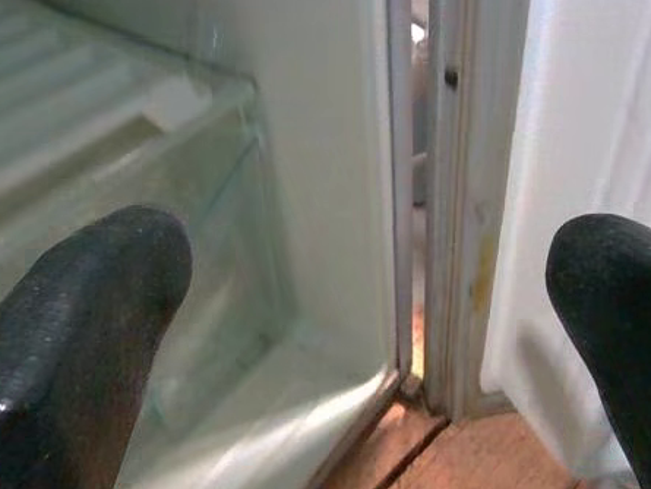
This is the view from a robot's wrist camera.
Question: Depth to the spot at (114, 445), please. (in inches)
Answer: 3.1 inches

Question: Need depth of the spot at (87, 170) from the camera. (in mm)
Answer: 267 millimetres

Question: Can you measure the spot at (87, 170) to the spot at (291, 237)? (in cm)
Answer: 16.7 centimetres

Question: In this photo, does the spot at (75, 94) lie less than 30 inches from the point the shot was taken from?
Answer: yes

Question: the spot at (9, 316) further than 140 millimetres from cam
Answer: no

